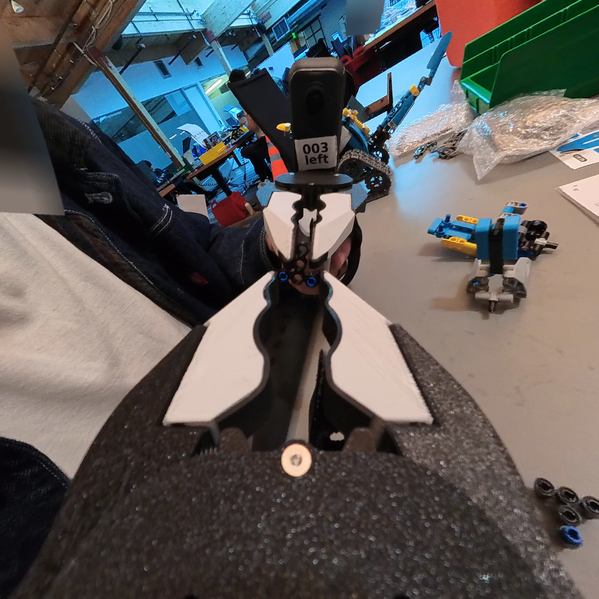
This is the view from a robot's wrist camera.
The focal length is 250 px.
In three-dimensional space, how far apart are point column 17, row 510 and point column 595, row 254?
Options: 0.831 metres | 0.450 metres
0.450 metres

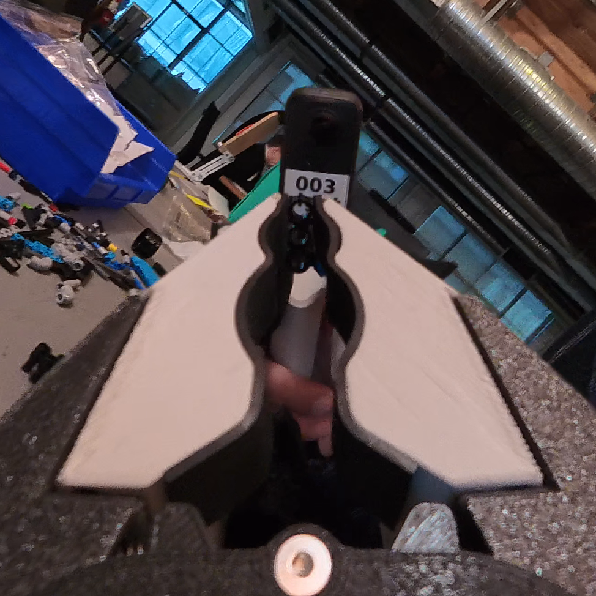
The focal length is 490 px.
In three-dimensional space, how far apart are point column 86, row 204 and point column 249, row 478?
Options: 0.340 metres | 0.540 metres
0.540 metres

